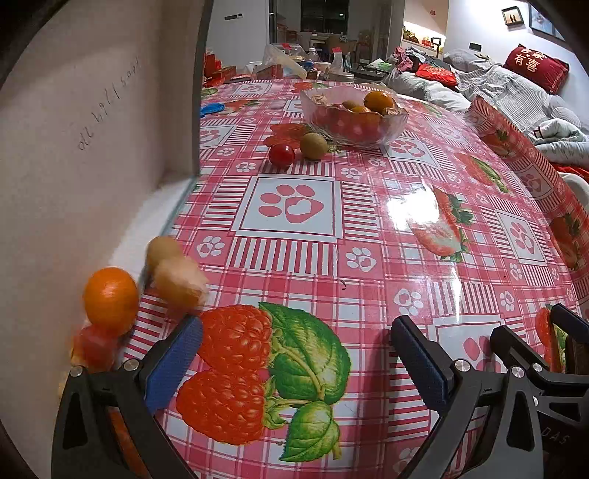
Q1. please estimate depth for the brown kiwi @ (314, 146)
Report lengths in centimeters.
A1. 19 centimeters

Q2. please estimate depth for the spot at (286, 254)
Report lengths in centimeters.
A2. 14 centimeters

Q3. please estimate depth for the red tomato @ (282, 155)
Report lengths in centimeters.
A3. 19 centimeters

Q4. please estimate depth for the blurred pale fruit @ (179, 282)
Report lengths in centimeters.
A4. 10 centimeters

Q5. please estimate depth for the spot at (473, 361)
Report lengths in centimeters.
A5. 9 centimeters

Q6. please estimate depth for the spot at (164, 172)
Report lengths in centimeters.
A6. 17 centimeters

